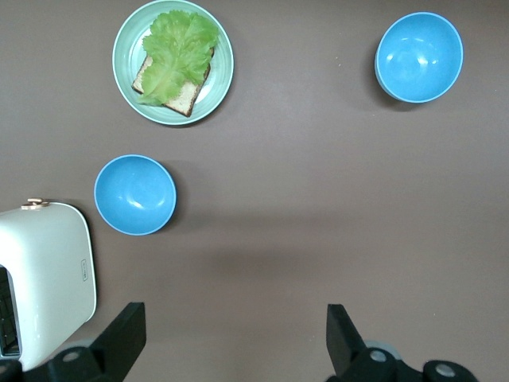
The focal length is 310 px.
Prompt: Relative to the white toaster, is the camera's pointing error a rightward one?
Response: yes

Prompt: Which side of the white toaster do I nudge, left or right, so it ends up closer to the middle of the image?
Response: left

